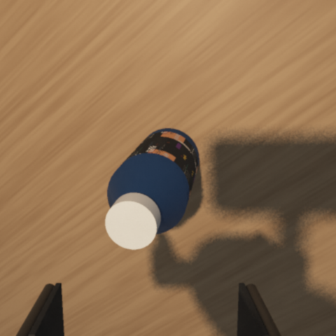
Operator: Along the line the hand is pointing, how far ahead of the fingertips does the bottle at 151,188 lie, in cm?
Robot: 9.7 centimetres
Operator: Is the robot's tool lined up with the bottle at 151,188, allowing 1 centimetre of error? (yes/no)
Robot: no
